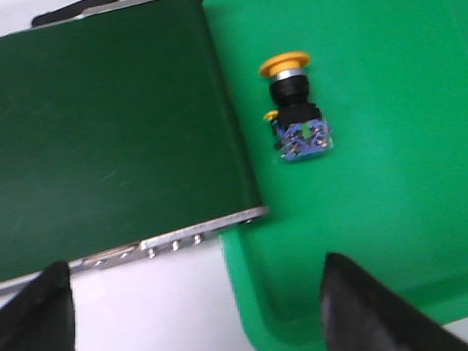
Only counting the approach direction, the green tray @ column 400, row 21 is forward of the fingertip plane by 31.9cm.
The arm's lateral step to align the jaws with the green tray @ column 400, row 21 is 16.4cm to the right.
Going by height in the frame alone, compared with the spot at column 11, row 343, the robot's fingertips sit higher.
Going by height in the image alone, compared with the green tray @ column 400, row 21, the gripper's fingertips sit lower.
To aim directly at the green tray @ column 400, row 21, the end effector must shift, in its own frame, up.
